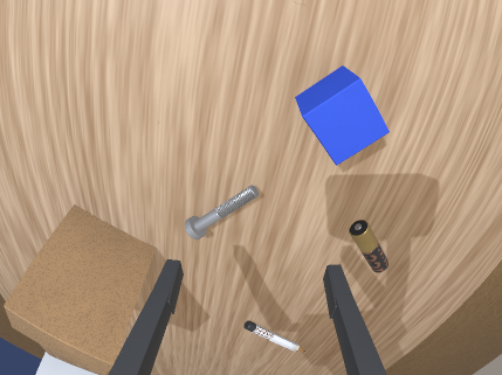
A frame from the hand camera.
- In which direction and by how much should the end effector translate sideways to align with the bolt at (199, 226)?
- left 3.5 cm
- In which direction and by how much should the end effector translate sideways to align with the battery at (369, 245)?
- right 7.7 cm
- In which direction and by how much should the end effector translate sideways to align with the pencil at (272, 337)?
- right 1.9 cm
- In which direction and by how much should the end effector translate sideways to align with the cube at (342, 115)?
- right 3.7 cm
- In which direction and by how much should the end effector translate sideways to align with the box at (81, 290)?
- left 10.5 cm
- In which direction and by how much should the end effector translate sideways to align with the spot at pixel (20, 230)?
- left 22.7 cm
